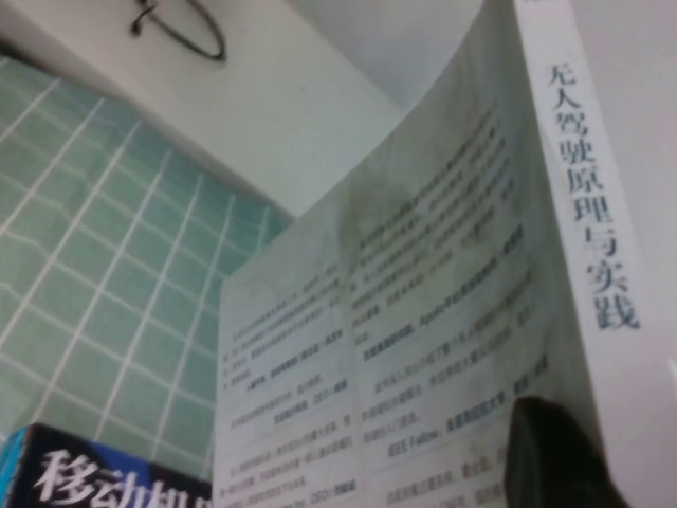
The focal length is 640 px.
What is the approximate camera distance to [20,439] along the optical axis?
1.178 feet

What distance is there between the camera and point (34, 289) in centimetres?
45.3

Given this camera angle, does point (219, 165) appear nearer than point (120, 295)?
No

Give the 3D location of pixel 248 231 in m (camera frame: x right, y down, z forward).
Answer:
(-0.087, -0.032, 0.671)

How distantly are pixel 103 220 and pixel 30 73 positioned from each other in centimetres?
15.7

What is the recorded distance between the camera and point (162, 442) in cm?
45.5

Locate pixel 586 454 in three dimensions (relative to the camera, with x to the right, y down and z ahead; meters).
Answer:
(0.035, 0.027, 0.089)

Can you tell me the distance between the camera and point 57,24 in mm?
596

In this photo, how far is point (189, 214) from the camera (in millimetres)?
618

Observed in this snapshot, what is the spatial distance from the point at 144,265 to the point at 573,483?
19.50 inches

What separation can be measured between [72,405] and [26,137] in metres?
0.236

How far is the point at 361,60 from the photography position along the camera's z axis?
0.940m

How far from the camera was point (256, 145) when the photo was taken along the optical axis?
28.94 inches

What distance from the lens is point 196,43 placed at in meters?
0.761

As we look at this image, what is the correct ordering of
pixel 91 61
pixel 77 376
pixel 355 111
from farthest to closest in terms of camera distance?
pixel 355 111 → pixel 91 61 → pixel 77 376

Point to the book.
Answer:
(423, 319)

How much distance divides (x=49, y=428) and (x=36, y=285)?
0.420 feet

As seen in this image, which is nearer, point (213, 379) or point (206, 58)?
point (213, 379)
